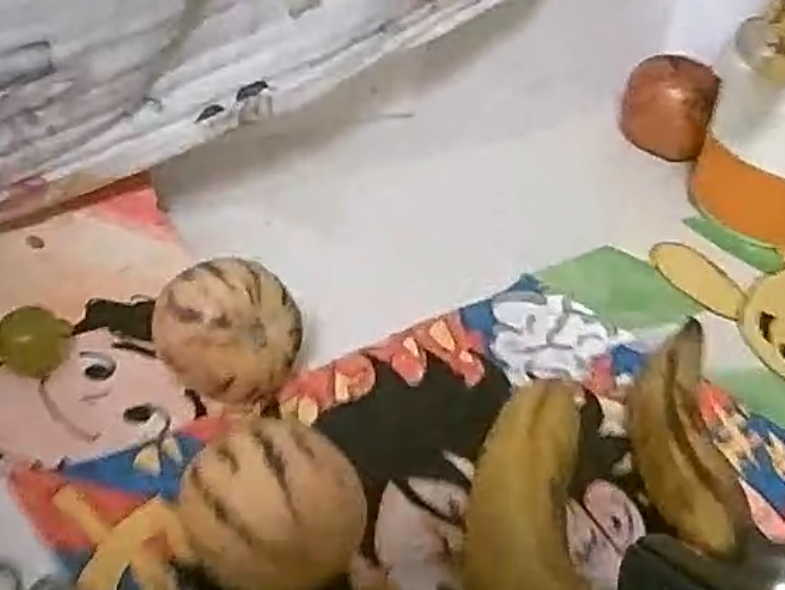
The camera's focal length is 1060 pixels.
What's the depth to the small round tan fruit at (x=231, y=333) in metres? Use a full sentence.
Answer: The camera sees the small round tan fruit at (x=231, y=333) at a depth of 0.361 metres.
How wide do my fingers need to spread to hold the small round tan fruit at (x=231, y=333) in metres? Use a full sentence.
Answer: In reality, the small round tan fruit at (x=231, y=333) is 0.053 metres wide.
